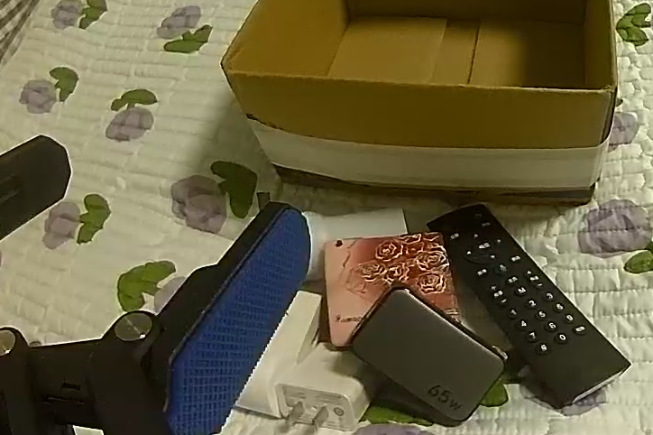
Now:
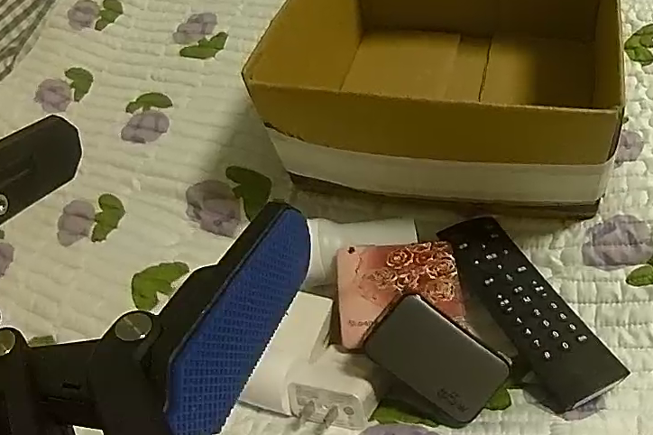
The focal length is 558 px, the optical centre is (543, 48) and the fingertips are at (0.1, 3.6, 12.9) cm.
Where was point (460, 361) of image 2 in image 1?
[453, 357]
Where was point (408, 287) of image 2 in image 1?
[397, 280]
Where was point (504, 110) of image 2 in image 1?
[493, 92]
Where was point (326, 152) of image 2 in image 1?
[310, 143]
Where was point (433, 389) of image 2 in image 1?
[424, 387]
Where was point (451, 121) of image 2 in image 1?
[438, 106]
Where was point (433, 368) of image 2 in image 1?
[424, 365]
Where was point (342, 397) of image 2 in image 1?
[331, 397]
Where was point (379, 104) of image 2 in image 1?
[363, 90]
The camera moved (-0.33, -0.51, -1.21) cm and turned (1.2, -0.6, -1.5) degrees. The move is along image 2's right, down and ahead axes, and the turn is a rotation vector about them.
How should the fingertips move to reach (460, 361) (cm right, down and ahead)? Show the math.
Same point in image 1: (453, 357)
Lens distortion: too large to triangulate
Depth ≈ 23.2 cm
Right of the camera ≈ -3.9 cm
Down from the camera ≈ 14.8 cm
Offset = (right, down, depth) - fingertips = (-3.9, 14.8, 23.2) - (0.1, 3.6, 12.9) = (-4.0, 11.2, 10.3) cm
Between the fingers? no
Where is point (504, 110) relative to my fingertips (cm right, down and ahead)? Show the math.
Same point in image 1: (493, 92)
Lens distortion: small
With the camera's turn undone = (493, 92) rotated by (-1.2, 0.6, 1.5) degrees = (498, 102)
Disparity in y = 102 - 110 = -8 px, too small to triangulate
Depth ≈ 28.5 cm
Right of the camera = (x - centre x) × depth / focal length = (504 - 543) × 28.5 / 558 = -2.0 cm
Down from the camera = (y - centre y) × depth / focal length = (110 - 48) × 28.5 / 558 = 3.2 cm
Offset = (right, down, depth) - fingertips = (-2.0, 3.2, 28.5) - (0.1, 3.6, 12.9) = (-2.1, -0.4, 15.6) cm
Between the fingers? no
